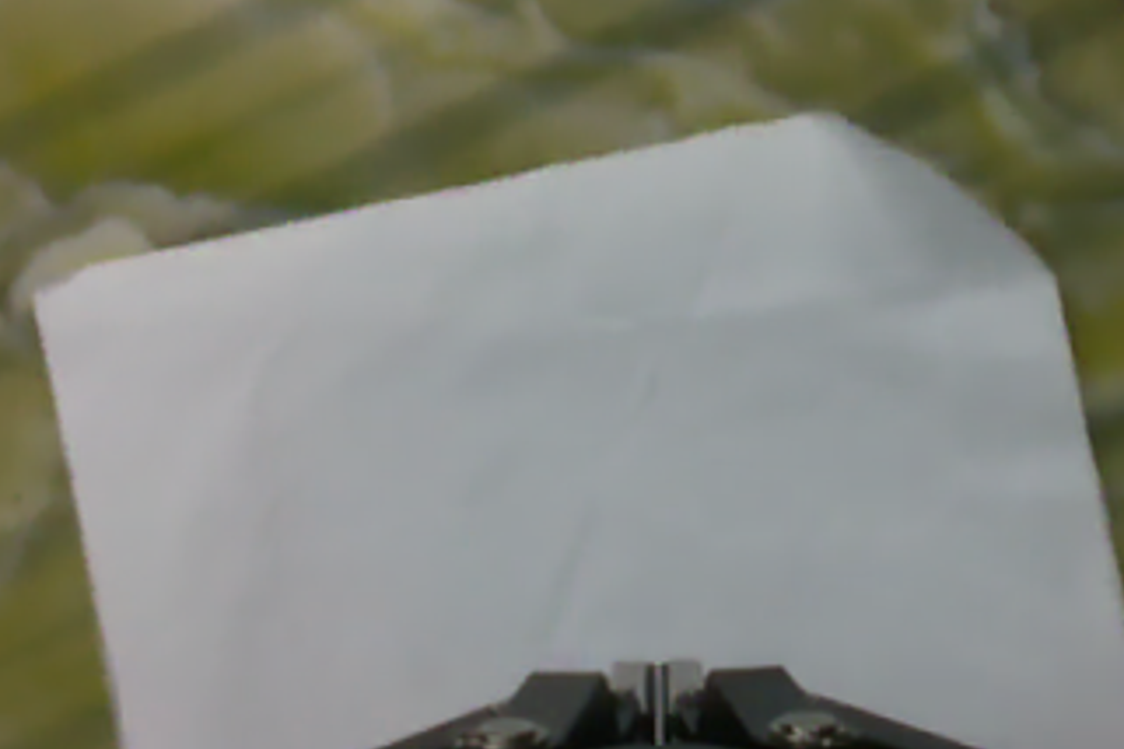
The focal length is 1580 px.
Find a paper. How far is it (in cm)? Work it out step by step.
Location: (628, 407)
Endpoints: (99, 608), (1079, 417)
Span in the image = √((1079 - 99)² + (608 - 417)²) = 998 px
True span ≈ 21.1 cm
Depth = focal length · true span / span in the image = 1580 · 21.1 / 998 = 33.4 cm
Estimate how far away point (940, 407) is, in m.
0.339
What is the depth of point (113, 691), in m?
0.333
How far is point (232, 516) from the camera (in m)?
0.335
